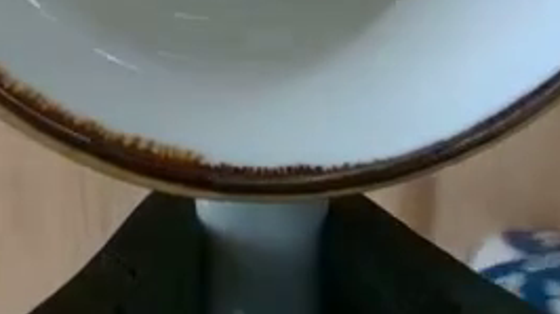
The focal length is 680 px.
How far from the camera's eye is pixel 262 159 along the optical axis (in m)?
0.071

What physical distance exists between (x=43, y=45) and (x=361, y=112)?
35 mm

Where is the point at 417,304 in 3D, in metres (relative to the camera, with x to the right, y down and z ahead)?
(0.013, 0.014, 0.068)

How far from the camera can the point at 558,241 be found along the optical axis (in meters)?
0.331

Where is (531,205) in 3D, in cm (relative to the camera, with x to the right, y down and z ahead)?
(11.6, 2.1, 34.1)

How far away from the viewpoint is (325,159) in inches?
2.83

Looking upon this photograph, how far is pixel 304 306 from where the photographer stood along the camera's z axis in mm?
87

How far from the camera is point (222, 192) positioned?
7.0 centimetres

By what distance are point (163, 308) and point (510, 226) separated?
302mm

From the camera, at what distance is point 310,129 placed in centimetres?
7.5

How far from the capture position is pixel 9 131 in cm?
30.3

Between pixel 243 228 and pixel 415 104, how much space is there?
24 millimetres

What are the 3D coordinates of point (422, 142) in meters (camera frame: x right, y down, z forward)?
(0.014, -0.002, 0.071)

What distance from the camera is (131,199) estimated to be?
31.8cm

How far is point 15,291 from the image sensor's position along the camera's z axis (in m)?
0.322
